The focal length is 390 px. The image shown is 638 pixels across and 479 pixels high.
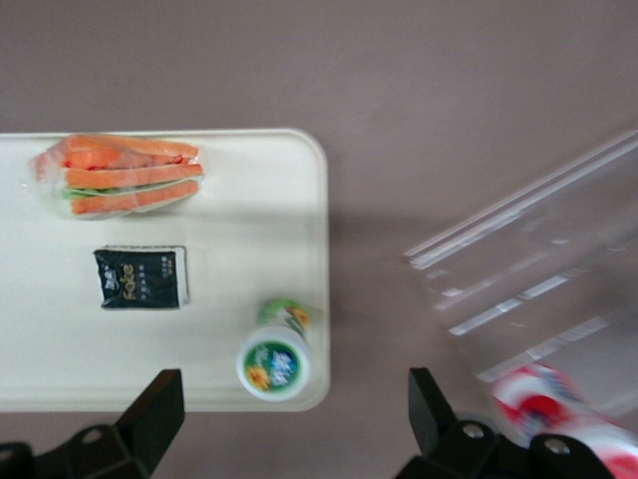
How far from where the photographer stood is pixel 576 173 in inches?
13.49

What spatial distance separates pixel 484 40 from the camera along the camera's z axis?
12.72 inches

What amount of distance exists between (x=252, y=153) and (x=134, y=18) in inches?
5.89

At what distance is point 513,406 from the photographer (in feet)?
0.854

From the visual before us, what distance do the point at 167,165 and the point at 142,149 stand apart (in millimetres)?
27

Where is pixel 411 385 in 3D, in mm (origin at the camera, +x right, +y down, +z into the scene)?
(30, 50, 132)

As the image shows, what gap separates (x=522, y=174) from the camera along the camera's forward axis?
0.344m

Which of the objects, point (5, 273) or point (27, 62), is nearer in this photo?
point (27, 62)

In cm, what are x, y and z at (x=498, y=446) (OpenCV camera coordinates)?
(4.2, 5.0, 9.2)

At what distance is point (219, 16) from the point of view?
12.70 inches

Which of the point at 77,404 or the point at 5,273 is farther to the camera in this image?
the point at 77,404

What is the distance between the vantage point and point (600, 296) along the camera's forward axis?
36.4 centimetres

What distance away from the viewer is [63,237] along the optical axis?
1.180ft

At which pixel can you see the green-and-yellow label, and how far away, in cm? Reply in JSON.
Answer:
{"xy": [274, 362], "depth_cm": 29.0}

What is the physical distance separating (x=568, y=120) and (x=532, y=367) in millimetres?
216

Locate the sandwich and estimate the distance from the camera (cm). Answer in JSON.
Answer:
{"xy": [119, 175], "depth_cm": 27.1}

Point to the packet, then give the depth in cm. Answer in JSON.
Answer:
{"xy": [140, 277], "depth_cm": 33.5}

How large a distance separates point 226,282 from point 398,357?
0.183 meters

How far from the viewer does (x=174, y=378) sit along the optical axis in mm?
132

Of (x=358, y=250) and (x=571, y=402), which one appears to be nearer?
(x=571, y=402)
